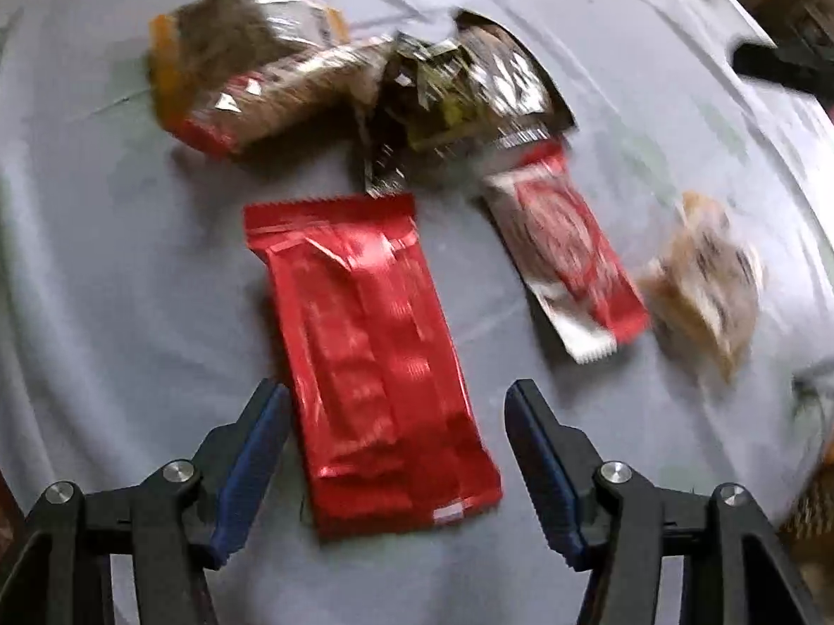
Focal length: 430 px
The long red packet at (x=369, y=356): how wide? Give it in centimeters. 5.1
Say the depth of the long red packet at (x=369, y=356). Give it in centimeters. 12.7
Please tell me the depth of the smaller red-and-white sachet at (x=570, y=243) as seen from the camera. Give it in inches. 6.3
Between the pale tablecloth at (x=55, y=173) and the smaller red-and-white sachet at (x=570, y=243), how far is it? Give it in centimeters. 22.0
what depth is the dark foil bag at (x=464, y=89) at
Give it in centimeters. 15.4
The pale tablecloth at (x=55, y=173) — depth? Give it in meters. 0.143
